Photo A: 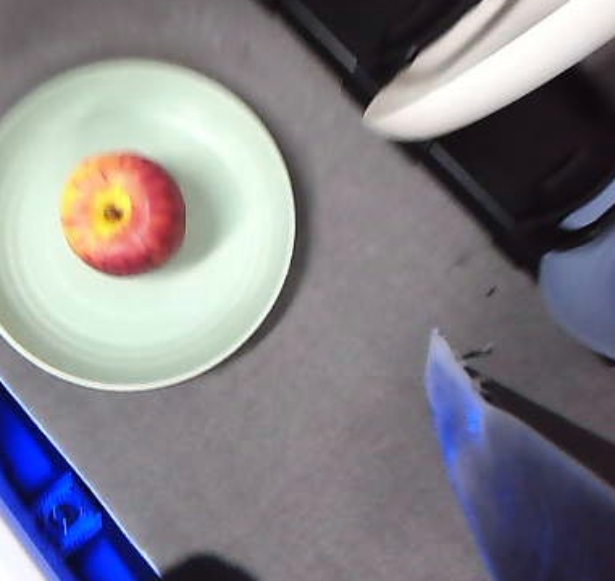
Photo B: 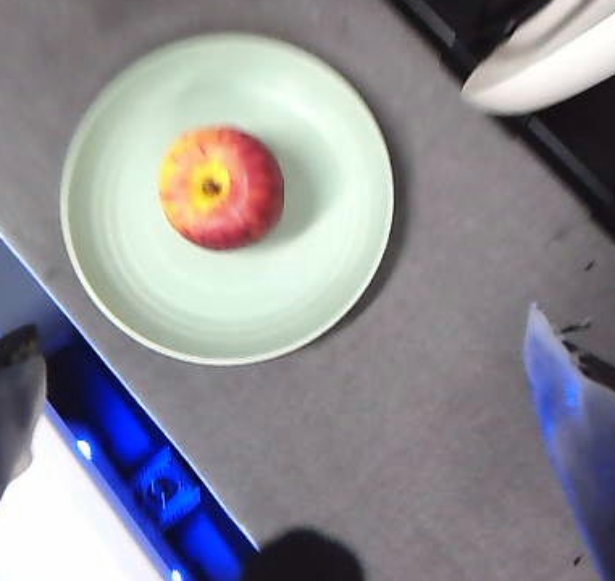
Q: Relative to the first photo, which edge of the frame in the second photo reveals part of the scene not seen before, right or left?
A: Left
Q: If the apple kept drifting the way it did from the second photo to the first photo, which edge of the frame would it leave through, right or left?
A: Left
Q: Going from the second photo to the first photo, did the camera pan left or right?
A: Right
